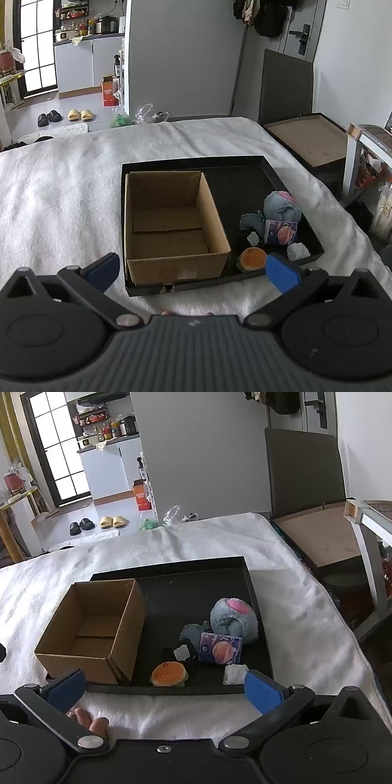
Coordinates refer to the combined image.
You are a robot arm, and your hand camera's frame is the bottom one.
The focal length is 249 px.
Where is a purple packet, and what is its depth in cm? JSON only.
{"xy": [220, 648], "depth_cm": 40.5}
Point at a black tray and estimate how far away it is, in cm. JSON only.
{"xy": [190, 598], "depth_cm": 55.6}
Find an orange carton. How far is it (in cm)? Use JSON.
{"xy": [141, 497], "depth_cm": 215.9}
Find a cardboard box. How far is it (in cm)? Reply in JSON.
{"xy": [120, 637], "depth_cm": 39.0}
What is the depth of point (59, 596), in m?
0.678
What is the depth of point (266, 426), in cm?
124.4
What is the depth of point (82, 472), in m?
2.802
